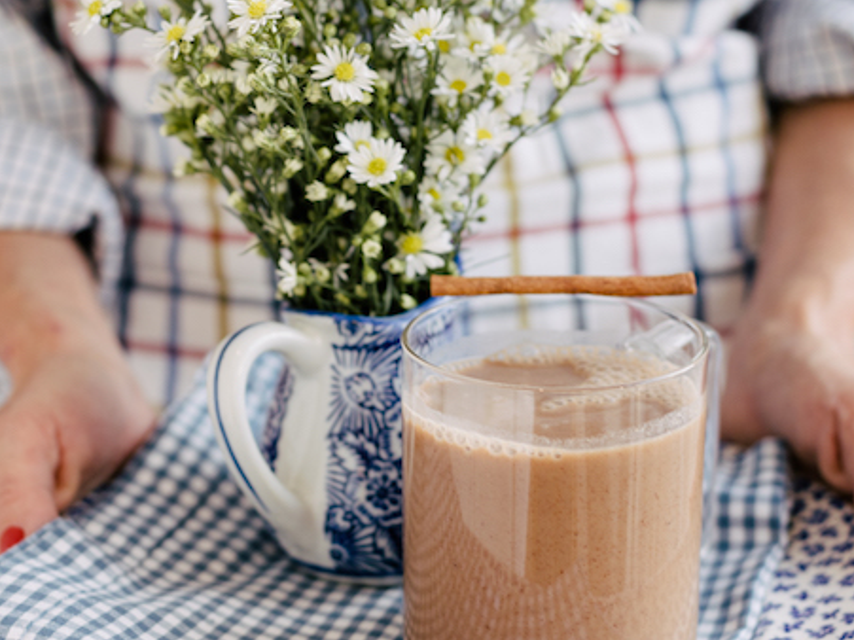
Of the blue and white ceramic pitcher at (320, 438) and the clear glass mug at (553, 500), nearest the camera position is the clear glass mug.
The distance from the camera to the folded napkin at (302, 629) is 512 mm.
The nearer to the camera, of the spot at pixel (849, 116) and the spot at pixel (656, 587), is the spot at pixel (656, 587).
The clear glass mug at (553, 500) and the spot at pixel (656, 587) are 37 mm apart.
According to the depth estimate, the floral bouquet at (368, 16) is 509 mm from the camera.
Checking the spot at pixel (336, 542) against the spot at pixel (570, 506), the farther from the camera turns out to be the spot at pixel (336, 542).
